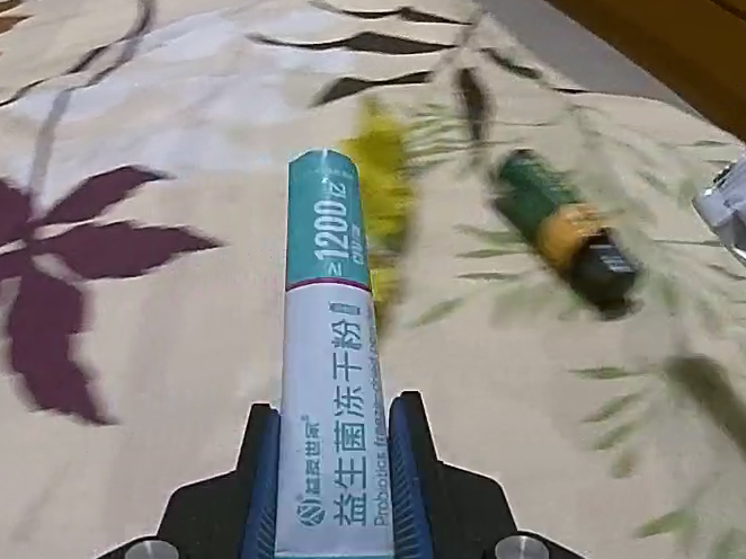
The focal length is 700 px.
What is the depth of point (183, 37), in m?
0.405
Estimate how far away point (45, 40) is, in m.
0.410
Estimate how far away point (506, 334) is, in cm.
22.0
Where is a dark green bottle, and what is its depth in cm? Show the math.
Pixel: (539, 201)
Endpoints: (540, 254), (591, 207)
Size in the image = √((591 − 540)² + (254 − 207)²) = 69 px
True size ≈ 2.5 cm
Distance from the camera = focal length × true size / size in the image = 700 × 2.5 / 69 = 25.4 cm
